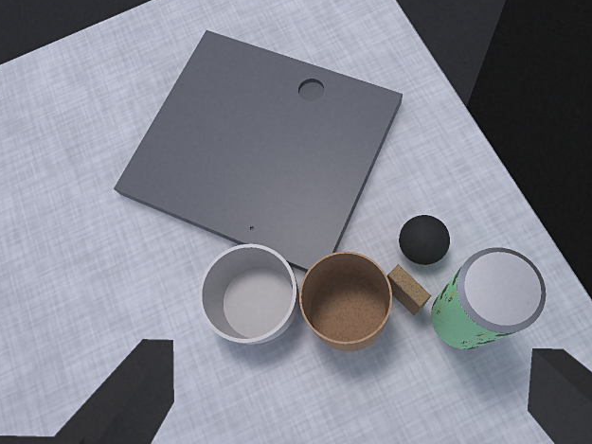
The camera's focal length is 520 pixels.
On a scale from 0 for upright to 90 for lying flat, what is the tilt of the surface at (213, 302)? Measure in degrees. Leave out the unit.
6

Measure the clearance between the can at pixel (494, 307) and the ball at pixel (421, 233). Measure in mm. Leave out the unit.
22

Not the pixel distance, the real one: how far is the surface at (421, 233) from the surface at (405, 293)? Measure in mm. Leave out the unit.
54

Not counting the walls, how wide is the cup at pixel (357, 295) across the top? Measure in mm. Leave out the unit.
65

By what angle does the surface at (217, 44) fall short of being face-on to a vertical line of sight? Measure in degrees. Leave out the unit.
0

